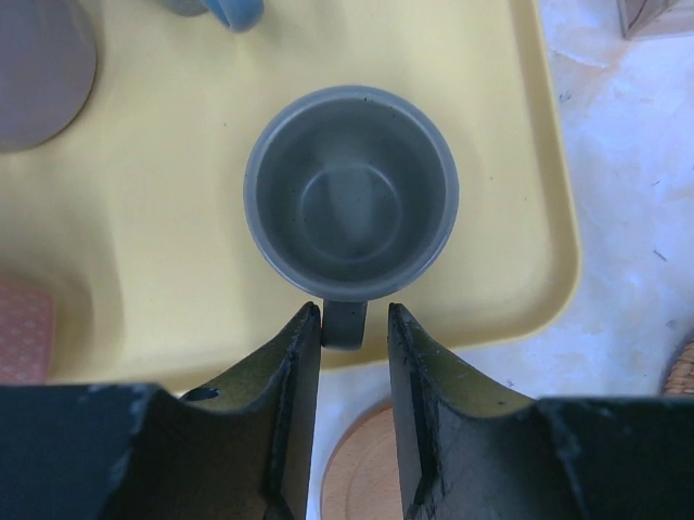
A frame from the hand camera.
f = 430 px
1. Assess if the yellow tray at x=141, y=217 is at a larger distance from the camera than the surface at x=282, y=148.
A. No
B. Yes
B.
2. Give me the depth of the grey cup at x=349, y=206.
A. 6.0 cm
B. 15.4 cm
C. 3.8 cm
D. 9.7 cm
B.
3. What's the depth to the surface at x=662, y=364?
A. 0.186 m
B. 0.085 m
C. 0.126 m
A.
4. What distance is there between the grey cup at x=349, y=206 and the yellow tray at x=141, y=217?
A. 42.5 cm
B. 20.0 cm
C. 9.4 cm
C.
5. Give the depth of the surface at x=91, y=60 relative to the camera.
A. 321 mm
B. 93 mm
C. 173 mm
C.
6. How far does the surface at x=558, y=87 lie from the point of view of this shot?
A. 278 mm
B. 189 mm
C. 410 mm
B.
